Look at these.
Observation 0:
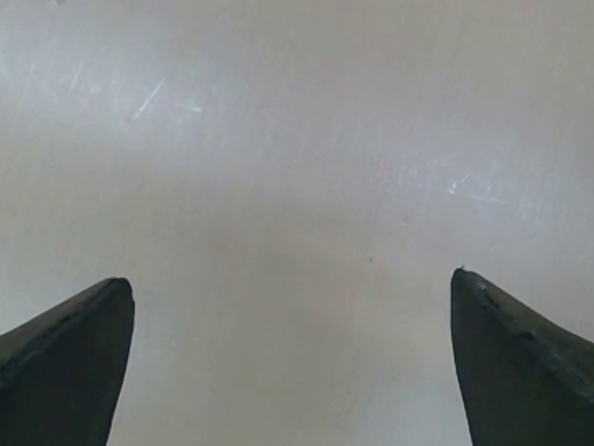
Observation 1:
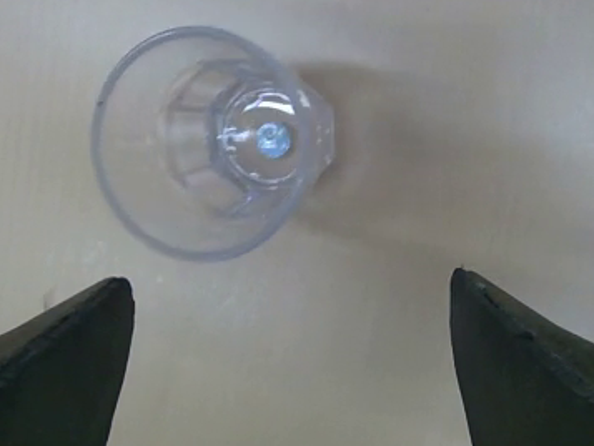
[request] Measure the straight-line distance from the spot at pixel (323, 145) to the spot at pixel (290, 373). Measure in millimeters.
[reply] 90 millimetres
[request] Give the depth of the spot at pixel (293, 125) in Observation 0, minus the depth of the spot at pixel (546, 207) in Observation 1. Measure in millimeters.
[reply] 61 millimetres
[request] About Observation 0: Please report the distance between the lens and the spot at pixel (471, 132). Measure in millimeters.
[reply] 278 millimetres
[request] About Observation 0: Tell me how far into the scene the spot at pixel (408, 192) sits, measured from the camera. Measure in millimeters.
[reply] 280 millimetres
